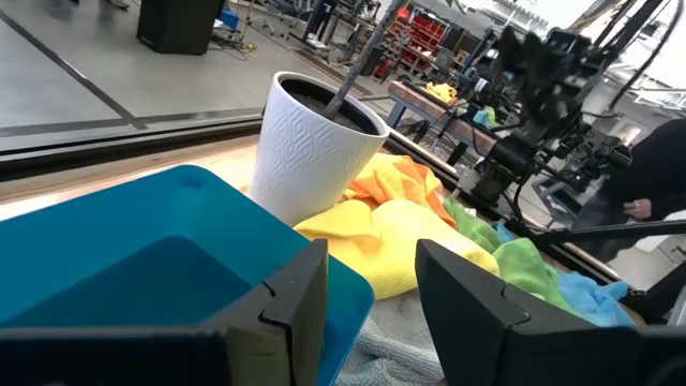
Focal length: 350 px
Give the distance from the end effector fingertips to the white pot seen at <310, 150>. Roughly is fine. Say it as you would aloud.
Twenty-three centimetres.
